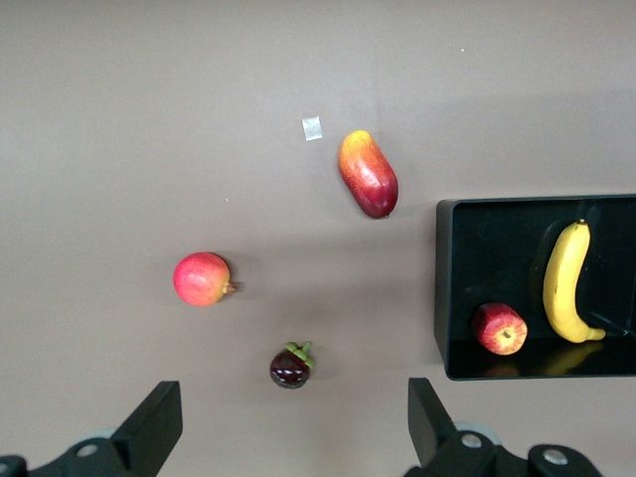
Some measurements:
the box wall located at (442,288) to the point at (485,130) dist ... 23.0cm
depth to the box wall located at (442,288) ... 53.4cm
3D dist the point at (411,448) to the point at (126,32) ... 77.4cm
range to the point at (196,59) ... 53.0cm
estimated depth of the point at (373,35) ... 51.7cm
